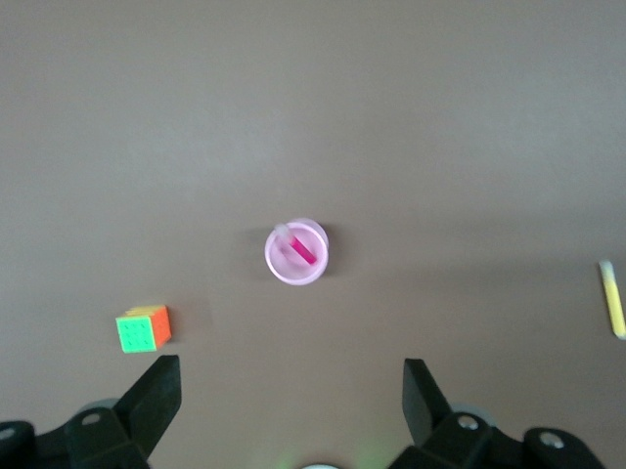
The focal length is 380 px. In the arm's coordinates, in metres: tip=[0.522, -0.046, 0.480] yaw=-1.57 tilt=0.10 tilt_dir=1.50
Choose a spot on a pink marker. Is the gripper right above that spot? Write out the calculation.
Pink marker: pixel (284, 230)
Spot straight below the gripper: (338, 251)
Gap right in the picture ≈ -0.077 m
Gap up in the picture ≈ 0.042 m
Picture right, in the arm's axes = (cos(yaw), sin(yaw)) = (cos(-1.57), sin(-1.57)) = (0.001, -1.000)
Picture up, in the arm's axes = (-sin(yaw), cos(yaw)) = (1.000, 0.001)
Move = gap right · picture right + gap up · picture up = -0.077 · (0.001, -1.000) + 0.042 · (1.000, 0.001) = (0.042, 0.077) m
Target = tip + move = (0.522, -0.046) + (0.042, 0.077) = (0.564, 0.031) m
Length of the move = √(0.042² + 0.077²) = 0.088 m
Lined up (within 0.02 m)? 0.088 ≥ 0.02, so no
